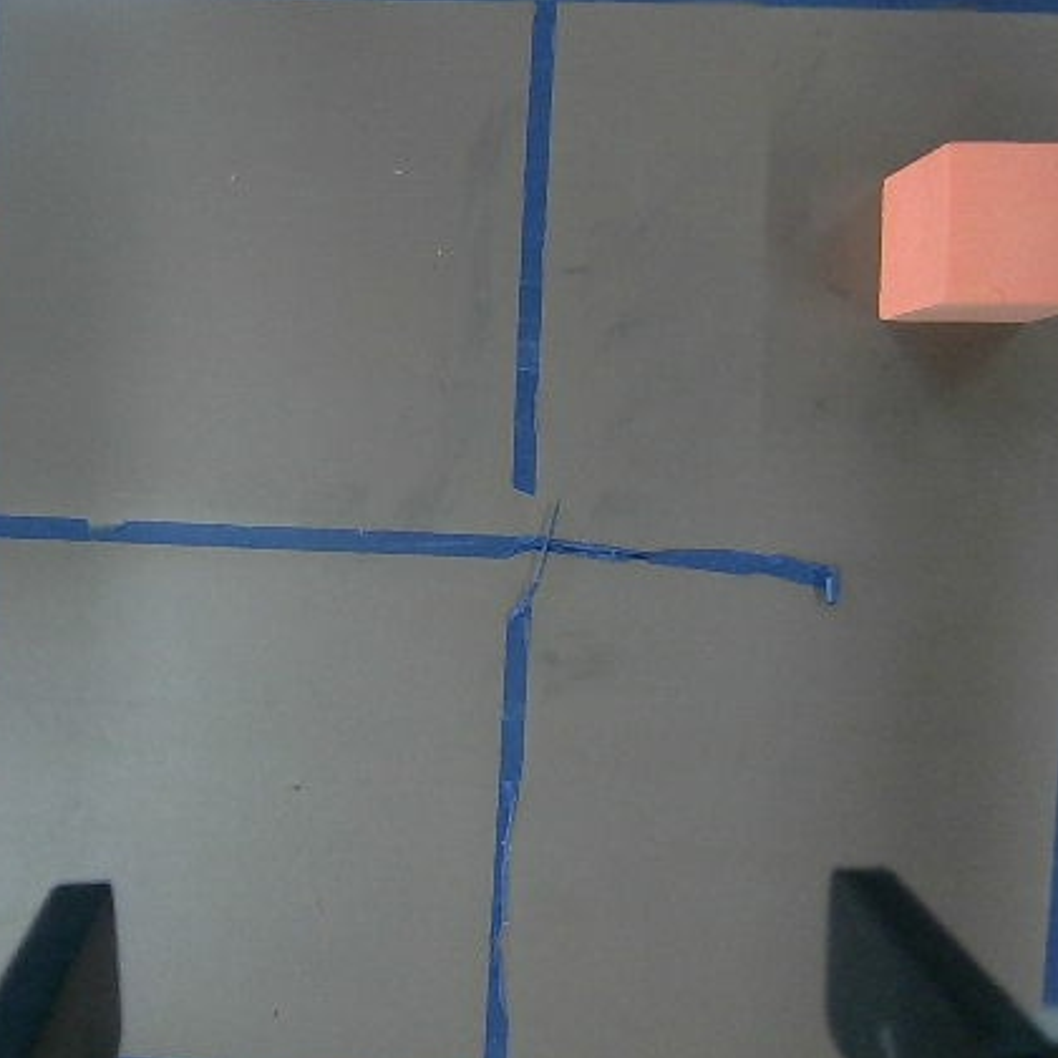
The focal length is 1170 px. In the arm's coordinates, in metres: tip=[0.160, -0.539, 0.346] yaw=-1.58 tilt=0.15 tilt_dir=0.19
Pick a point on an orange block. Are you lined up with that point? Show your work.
Orange block: at (991, 225)
Where the gripper would land: (440, 649)
Gap right in the image ~ 0.209 m
Gap up in the image ~ 0.160 m
Image right, in the arm's axes = (cos(yaw), sin(yaw)) = (cos(-1.58), sin(-1.58)) = (-0.009, -1.000)
Image up, in the arm's axes = (-sin(yaw), cos(yaw)) = (1.000, -0.009)
Move = gap right * image right + gap up * image up = 0.209 * (-0.009, -1.000) + 0.160 * (1.000, -0.009) = (0.158, -0.210) m
Goal = tip + move = (0.160, -0.539) + (0.158, -0.210) = (0.318, -0.749) m
Length of the move = sqrt(0.158**2 + (-0.210)**2) = 0.263 m
Lined up (within 0.02 m)? 0.263 >= 0.02, so no
